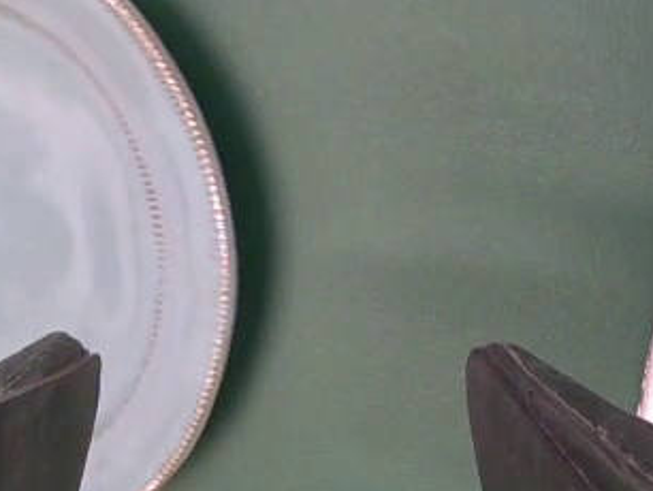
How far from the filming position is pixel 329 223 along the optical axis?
0.823 ft

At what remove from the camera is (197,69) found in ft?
0.839

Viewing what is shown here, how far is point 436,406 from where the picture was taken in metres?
0.251

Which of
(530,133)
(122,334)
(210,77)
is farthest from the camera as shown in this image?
(122,334)

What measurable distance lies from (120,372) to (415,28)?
0.480 ft

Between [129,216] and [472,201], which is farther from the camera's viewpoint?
[129,216]

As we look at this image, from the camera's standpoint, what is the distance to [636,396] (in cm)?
23.0

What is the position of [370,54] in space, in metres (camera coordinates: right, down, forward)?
(0.012, -0.054, 0.237)

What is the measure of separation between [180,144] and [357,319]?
74 millimetres

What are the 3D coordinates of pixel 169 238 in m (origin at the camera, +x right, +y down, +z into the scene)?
(-0.049, -0.002, 0.260)

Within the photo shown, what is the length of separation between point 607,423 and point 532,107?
13.9 cm

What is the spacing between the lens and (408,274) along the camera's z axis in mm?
245

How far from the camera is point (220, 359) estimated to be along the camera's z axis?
0.833ft

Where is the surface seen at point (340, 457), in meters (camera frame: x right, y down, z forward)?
(0.004, 0.067, 0.265)

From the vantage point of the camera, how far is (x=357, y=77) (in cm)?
23.9

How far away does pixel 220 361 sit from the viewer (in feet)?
0.833

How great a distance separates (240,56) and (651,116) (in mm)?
116

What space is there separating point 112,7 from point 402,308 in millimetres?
122

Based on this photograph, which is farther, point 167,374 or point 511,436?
point 167,374

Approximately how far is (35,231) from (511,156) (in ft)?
0.526

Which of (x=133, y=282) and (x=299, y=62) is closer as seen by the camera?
(x=299, y=62)

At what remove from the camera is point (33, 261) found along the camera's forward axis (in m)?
0.286

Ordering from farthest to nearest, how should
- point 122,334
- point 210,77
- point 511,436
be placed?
point 122,334 > point 210,77 > point 511,436
